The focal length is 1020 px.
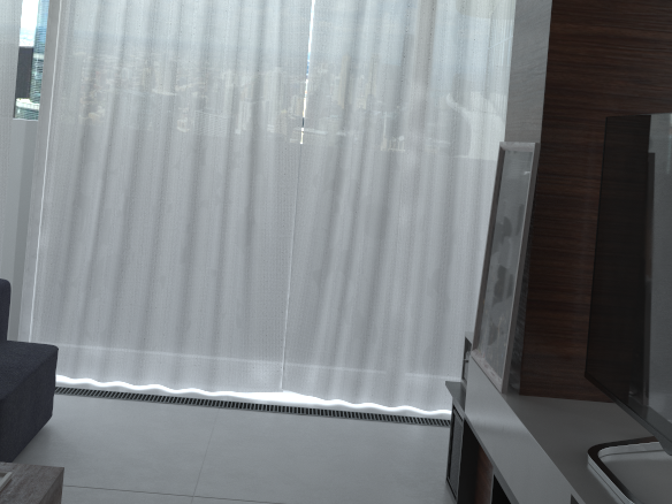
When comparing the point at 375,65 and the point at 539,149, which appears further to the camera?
the point at 375,65

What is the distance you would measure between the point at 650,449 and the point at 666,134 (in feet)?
2.44

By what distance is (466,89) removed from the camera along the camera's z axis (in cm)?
449

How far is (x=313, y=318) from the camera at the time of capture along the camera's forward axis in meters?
4.54

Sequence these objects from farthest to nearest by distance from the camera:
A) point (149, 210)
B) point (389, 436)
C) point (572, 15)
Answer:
1. point (149, 210)
2. point (389, 436)
3. point (572, 15)

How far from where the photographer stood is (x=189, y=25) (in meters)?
4.43

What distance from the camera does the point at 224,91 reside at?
14.7 ft

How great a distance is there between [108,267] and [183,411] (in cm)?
75

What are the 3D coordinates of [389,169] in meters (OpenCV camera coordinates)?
(0.24, -0.36, 4.47)

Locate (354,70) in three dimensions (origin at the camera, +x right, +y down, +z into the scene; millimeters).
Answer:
(84, -793, 4405)

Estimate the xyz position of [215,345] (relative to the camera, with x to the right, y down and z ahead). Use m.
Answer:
(-0.53, 0.41, 4.55)

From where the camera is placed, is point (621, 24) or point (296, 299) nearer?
point (621, 24)

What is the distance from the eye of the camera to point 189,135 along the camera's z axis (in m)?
4.49

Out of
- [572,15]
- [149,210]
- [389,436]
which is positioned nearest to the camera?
[572,15]

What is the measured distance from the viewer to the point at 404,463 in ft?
12.7

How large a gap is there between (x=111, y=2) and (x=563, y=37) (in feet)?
7.55

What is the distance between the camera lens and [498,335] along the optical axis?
3.06 m

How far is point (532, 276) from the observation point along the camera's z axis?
2.87m

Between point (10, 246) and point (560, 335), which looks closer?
point (560, 335)

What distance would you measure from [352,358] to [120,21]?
1822 millimetres

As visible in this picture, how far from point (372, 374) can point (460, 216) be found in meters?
0.80

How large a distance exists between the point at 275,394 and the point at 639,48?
98.4 inches

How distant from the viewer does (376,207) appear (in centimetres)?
453
